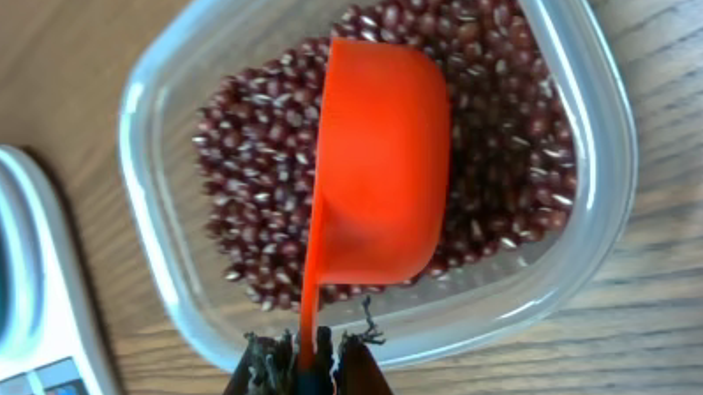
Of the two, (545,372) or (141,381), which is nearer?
(545,372)

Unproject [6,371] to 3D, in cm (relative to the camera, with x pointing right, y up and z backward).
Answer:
(-25.5, -12.8, -41.8)

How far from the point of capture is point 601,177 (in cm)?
11.2

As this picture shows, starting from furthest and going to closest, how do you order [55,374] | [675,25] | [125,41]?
[55,374]
[125,41]
[675,25]

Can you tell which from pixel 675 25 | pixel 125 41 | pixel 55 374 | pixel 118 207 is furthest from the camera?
pixel 55 374

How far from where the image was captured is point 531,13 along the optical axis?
115mm

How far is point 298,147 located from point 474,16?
0.244 feet

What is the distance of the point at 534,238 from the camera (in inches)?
6.29

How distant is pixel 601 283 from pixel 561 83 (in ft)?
0.313

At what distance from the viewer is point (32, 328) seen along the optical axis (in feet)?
1.209

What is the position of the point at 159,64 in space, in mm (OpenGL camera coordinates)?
(-65, 45, -188)

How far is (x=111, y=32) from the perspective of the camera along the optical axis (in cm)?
32.3

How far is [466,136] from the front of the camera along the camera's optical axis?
174mm

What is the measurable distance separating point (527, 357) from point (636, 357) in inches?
1.38

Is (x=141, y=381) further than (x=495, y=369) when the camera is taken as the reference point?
Yes

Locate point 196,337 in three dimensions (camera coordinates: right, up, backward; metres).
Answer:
(-0.052, -0.047, -0.192)

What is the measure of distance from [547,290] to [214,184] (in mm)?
133

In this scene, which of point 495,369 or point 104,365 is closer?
point 495,369

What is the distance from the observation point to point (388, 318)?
0.505 feet

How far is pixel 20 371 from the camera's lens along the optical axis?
1.325ft

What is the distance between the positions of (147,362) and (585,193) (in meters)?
0.302

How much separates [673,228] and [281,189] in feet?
0.411

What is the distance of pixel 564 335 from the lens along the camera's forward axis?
7.71 inches
